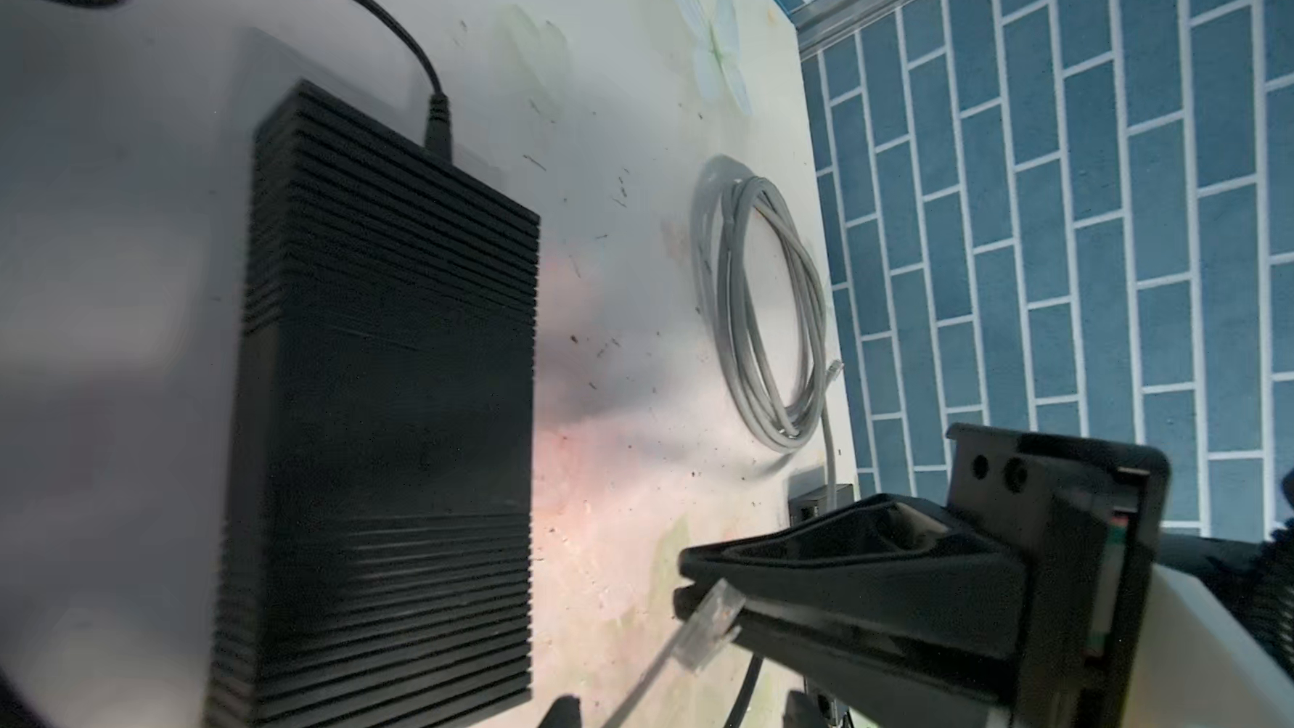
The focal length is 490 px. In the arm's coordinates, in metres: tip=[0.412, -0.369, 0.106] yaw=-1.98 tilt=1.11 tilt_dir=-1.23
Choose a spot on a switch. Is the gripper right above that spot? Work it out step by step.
Switch: at (379, 441)
Where the gripper would land: (470, 665)
Offset right in the image ≈ -0.028 m
Offset up in the image ≈ 0.052 m
Image right, in the arm's axes = (cos(yaw), sin(yaw)) = (cos(-1.98), sin(-1.98)) = (-0.398, -0.917)
Image up, in the arm's axes = (-sin(yaw), cos(yaw)) = (0.917, -0.398)
Move = offset right * image right + offset up * image up = -0.028 * (-0.398, -0.917) + 0.052 * (0.917, -0.398) = (0.059, 0.005) m
New position = tip + move = (0.412, -0.369) + (0.059, 0.005) = (0.471, -0.364) m
Distance to move = sqrt(0.059^2 + 0.005^2) = 0.059 m
Lined up (within 0.02 m)? 0.059 >= 0.02, so no
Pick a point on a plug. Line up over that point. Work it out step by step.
Plug: at (709, 626)
Where the gripper would land: (470, 665)
Offset right in the image ≈ 0.021 m
Offset up in the image ≈ 0.011 m
Image right, in the arm's axes = (cos(yaw), sin(yaw)) = (cos(-1.98), sin(-1.98)) = (-0.398, -0.917)
Image up, in the arm's axes = (-sin(yaw), cos(yaw)) = (0.917, -0.398)
Move = offset right * image right + offset up * image up = 0.021 * (-0.398, -0.917) + 0.011 * (0.917, -0.398) = (0.002, -0.024) m
New position = tip + move = (0.412, -0.369) + (0.002, -0.024) = (0.414, -0.393) m
Distance to move = sqrt(0.002^2 + (-0.024)^2) = 0.024 m
Lined up before the move (within 0.02 m)? 0.024 >= 0.02, so no
